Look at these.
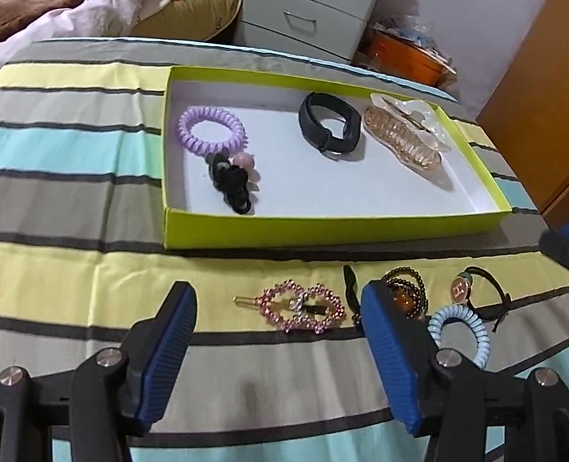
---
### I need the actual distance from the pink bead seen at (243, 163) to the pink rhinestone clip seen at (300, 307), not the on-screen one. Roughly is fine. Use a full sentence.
In the real scene, the pink bead seen at (243, 163) and the pink rhinestone clip seen at (300, 307) are separated by 4 in, point to point.

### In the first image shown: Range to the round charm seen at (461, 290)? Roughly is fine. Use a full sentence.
Along the camera's viewing axis, the round charm seen at (461, 290) is 9 in out.

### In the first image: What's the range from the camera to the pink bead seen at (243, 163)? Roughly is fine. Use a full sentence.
The range from the camera to the pink bead seen at (243, 163) is 9 in.

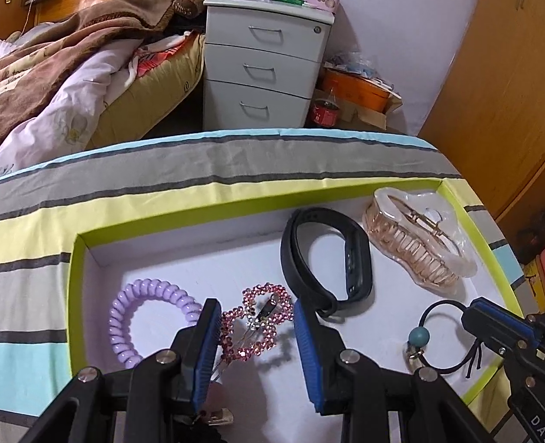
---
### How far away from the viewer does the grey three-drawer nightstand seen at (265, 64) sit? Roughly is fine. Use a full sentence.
The camera is separated from the grey three-drawer nightstand seen at (265, 64) by 30 in.

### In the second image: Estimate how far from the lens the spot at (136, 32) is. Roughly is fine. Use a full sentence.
From where the picture was taken, the spot at (136, 32) is about 21 in away.

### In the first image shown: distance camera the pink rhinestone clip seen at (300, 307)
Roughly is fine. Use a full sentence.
Along the camera's viewing axis, the pink rhinestone clip seen at (300, 307) is 7 in out.

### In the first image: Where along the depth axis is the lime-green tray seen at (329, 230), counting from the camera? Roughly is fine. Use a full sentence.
From the lens, the lime-green tray seen at (329, 230) is about 8 in away.

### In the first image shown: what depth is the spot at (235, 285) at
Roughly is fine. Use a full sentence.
The z-distance from the camera to the spot at (235, 285) is 8 in.

